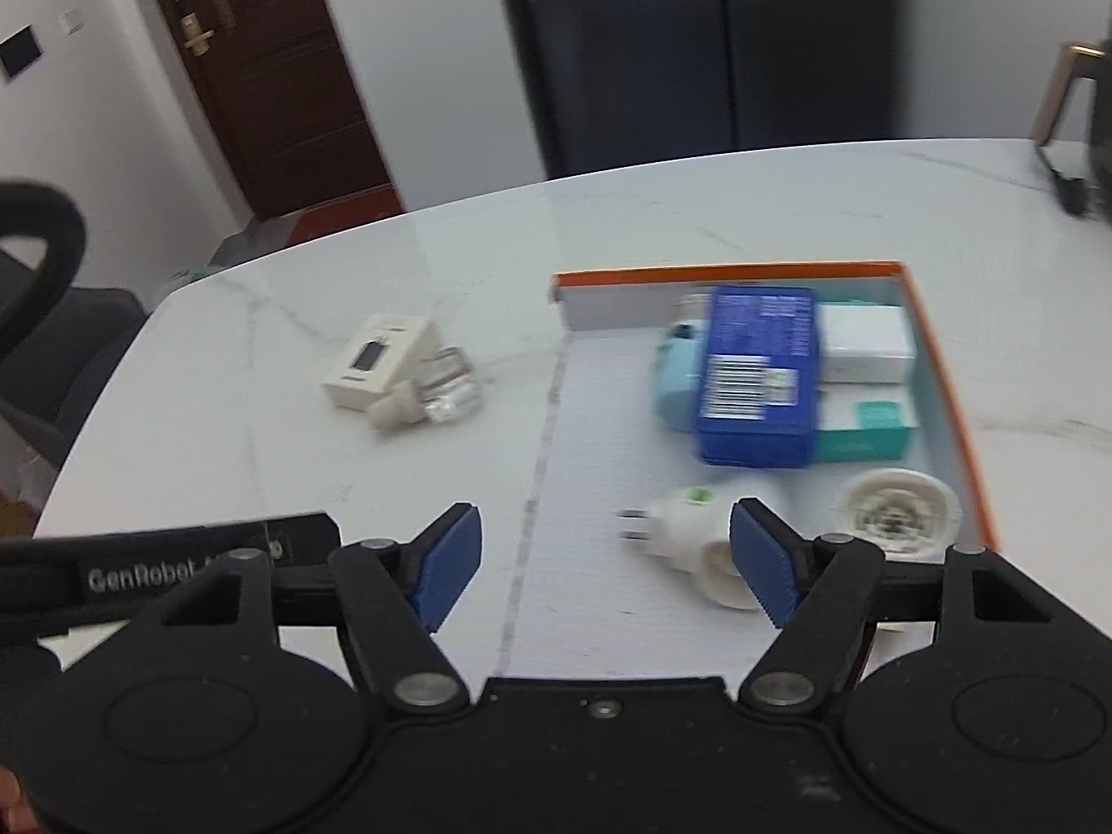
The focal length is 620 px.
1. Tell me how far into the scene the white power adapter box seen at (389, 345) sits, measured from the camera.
Maybe 15.9 inches.
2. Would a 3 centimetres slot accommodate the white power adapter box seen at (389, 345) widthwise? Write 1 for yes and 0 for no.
0
